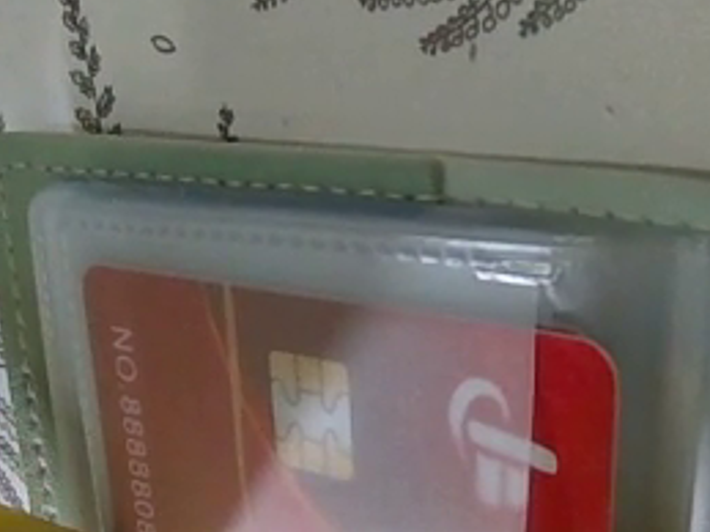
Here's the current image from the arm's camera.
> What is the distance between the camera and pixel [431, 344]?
0.093m
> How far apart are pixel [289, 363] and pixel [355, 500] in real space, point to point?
0.015m
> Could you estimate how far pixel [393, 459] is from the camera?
0.098m
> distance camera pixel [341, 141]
0.099m
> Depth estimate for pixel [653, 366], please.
0.082m
